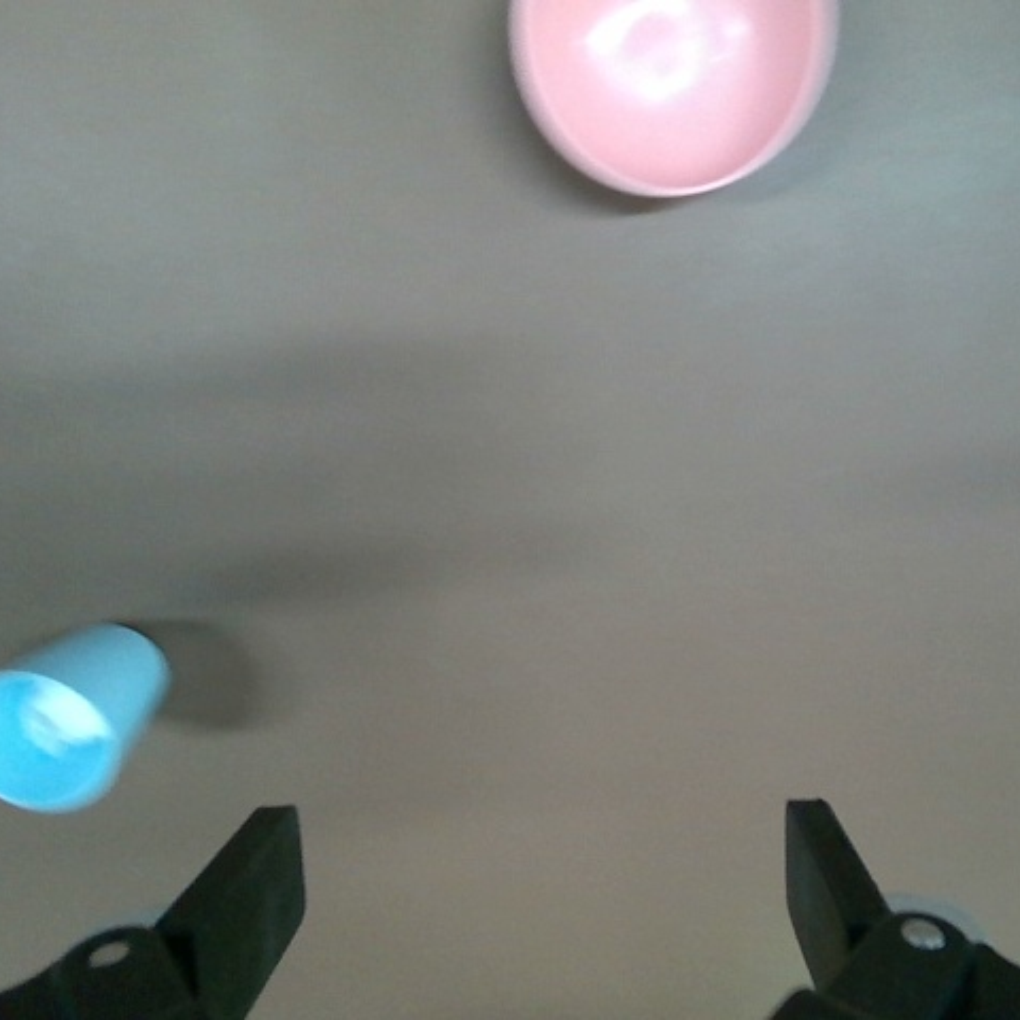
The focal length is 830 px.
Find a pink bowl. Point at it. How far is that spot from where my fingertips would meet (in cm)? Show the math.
Where the fingertips would meet: pixel (548, 812), depth: about 16.4 cm
Pink bowl: pixel (666, 96), depth: about 39.9 cm
Ahead = object depth - fingertip depth = 39.9 - 16.4 = 23.5 cm
Right of the fingertips: about 4.2 cm
Down from the fingertips: about -26.3 cm
Straight-line distance = sqrt(ahead^2 + right^2 + down^2) = sqrt(23.5^2 + 4.2^2 + (-26.3)^2) = 35.5 cm
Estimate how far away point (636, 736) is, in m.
0.512
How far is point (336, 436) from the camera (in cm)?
45.3
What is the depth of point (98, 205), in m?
0.415
